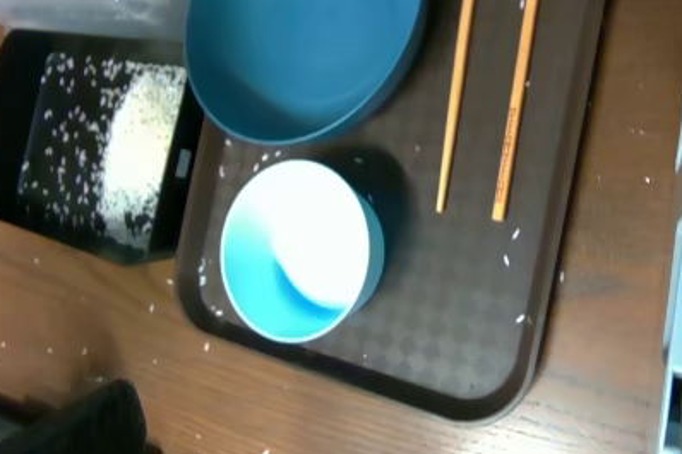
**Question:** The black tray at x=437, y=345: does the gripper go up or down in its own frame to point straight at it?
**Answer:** The gripper should go down.

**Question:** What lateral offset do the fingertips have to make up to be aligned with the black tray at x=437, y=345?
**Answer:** Maybe 18 millimetres right.

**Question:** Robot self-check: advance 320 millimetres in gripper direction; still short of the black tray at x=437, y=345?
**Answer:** No.

